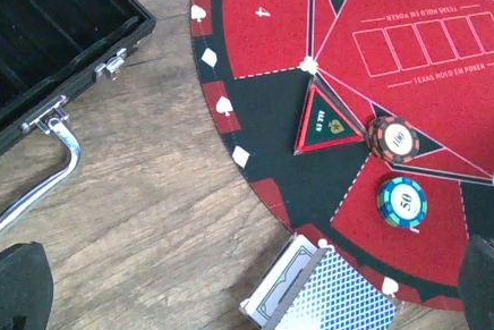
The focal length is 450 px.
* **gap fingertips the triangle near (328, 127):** 279 mm.
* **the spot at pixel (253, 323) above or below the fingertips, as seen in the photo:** Below.
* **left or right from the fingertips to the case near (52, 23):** Left.
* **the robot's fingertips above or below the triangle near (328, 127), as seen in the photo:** Below.
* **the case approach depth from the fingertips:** 239 mm.
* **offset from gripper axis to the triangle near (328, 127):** Right: 61 mm, down: 99 mm.
